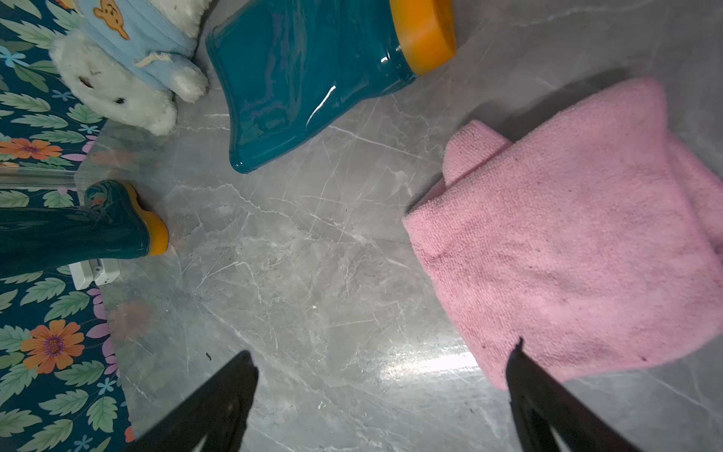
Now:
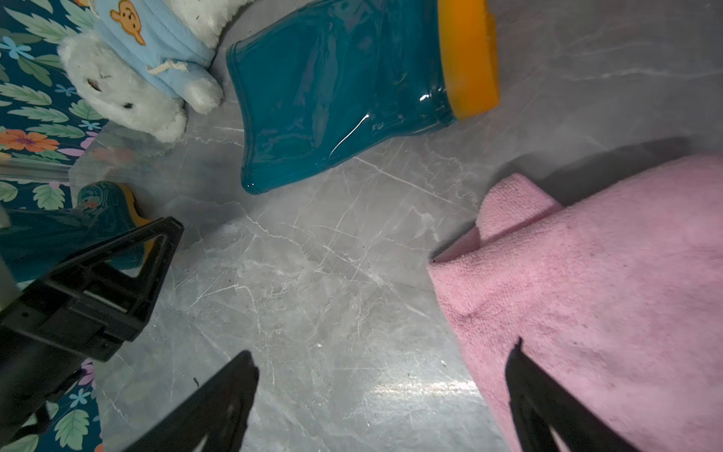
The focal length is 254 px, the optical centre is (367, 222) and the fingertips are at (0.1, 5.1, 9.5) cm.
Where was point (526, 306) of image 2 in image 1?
[487, 240]
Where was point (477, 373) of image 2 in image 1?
[450, 308]
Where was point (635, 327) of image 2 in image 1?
[583, 247]
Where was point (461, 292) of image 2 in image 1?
[430, 235]
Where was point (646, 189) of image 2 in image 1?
[582, 116]
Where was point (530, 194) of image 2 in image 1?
[485, 137]
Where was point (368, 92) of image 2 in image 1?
[335, 60]
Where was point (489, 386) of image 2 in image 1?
[460, 317]
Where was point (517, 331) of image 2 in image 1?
[480, 264]
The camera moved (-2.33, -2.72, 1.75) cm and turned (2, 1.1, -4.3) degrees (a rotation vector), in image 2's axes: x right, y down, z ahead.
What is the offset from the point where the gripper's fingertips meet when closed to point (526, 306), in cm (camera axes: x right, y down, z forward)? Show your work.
Match in image 1: (487, 240)
Lens distortion: small, but non-square pixels can throw off triangulation
Depth ≈ 16.9 cm
Right of the camera ≈ 10.6 cm
Down from the camera ≈ 5.3 cm
Offset = (right, down, depth) − fingertips = (10.6, 5.3, 16.9) − (0.1, 5.1, 9.5) = (10.5, 0.2, 7.4) cm
Is that point where the fingertips would close? no
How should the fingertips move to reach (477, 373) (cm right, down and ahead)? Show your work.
Match in image 1: (450, 308)
Lens distortion: small, but non-square pixels can throw off triangulation
Depth ≈ 18.6 cm
Right of the camera ≈ 8.0 cm
Down from the camera ≈ 10.4 cm
Offset = (right, down, depth) − fingertips = (8.0, 10.4, 18.6) − (0.1, 5.1, 9.5) = (7.9, 5.3, 9.1) cm
Is that point where the fingertips would close? no
